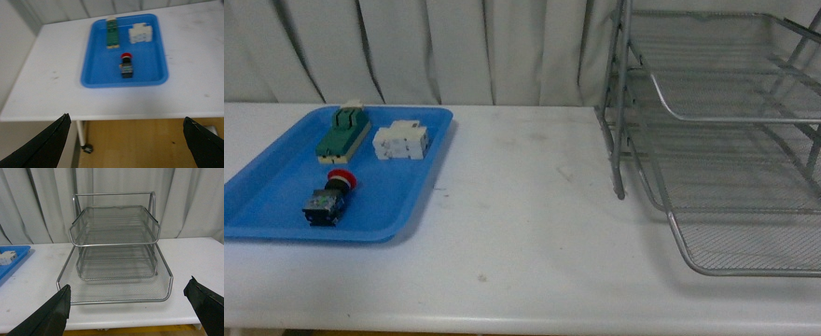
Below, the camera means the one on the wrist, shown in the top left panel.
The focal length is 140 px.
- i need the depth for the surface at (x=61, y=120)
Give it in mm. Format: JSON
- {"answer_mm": 88}
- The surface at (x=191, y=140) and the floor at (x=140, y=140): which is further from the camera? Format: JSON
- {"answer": "floor at (x=140, y=140)"}
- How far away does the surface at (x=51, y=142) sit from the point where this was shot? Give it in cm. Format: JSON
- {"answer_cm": 7.6}
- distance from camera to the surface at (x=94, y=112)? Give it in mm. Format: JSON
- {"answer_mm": 400}
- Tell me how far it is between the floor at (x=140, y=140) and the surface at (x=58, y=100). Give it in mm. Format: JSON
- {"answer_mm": 815}
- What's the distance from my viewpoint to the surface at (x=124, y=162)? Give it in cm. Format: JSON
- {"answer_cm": 100.9}
